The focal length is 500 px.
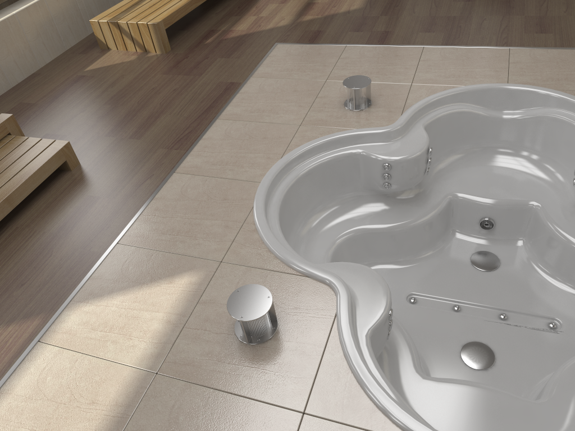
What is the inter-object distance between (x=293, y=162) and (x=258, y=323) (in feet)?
3.28

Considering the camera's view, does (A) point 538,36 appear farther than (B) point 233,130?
Yes

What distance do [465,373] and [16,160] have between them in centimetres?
233

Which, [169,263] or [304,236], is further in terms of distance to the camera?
[304,236]

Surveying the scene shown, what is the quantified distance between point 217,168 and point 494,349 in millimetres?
1525

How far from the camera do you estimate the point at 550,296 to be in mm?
2391

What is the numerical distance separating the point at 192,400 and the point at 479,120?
2.09m

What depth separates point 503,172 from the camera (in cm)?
274

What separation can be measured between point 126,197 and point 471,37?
2328mm

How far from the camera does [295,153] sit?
240 cm

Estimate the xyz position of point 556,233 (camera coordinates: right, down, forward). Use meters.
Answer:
(1.28, 0.08, 2.38)

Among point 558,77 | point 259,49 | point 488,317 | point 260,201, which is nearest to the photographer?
point 260,201

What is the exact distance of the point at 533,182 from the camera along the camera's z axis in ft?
8.67

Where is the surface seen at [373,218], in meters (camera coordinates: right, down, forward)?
(0.45, 0.01, 2.59)

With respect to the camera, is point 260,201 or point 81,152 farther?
point 81,152

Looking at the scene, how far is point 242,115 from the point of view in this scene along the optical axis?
278cm

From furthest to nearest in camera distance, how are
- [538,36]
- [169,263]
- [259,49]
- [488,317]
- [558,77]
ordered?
[259,49] > [538,36] > [558,77] > [488,317] > [169,263]

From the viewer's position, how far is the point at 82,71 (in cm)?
354

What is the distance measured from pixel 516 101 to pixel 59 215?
237 cm

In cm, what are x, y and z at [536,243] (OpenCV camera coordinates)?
(127, 14, 254)

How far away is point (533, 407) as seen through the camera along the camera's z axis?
1.76 metres

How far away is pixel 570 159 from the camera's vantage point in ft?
8.25

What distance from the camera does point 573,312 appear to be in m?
2.31
